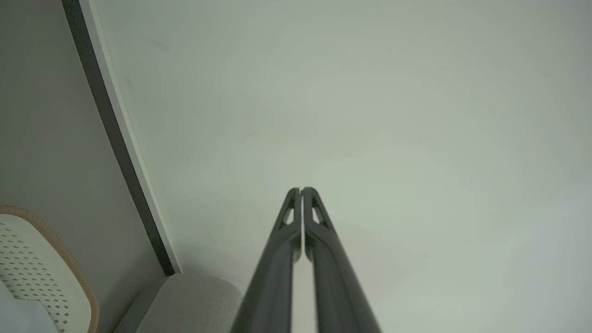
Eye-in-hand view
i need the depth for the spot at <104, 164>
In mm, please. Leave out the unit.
575
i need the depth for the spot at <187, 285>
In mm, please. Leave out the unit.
661
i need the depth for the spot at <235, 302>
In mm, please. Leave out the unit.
656
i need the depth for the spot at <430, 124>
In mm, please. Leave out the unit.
559
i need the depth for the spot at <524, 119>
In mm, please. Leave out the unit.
544
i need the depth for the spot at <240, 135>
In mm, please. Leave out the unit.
582
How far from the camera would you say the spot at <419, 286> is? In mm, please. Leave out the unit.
846
